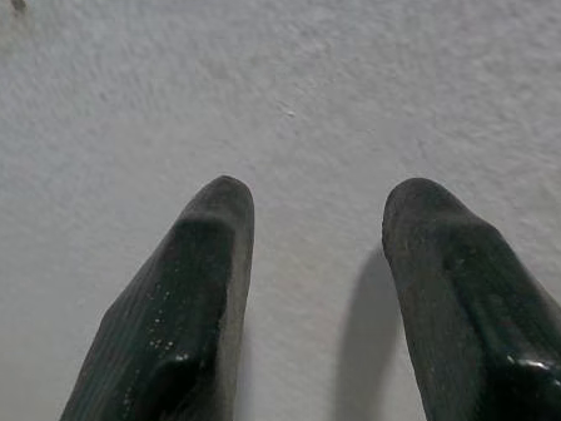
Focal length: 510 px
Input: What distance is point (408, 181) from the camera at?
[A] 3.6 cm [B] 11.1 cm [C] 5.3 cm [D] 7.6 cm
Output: B
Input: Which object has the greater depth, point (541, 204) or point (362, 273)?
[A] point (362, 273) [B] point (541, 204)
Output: A
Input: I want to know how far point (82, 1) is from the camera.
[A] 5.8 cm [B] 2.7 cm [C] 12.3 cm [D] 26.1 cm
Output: C
